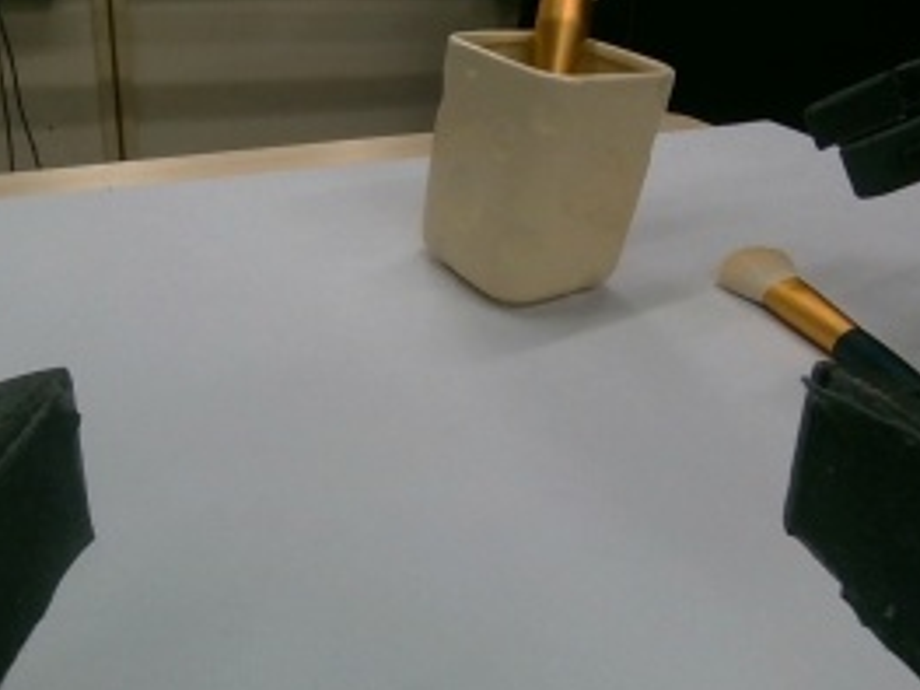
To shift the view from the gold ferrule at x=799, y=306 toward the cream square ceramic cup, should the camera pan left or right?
left
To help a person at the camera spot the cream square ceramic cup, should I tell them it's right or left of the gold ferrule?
left
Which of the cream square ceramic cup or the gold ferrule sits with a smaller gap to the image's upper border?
the cream square ceramic cup
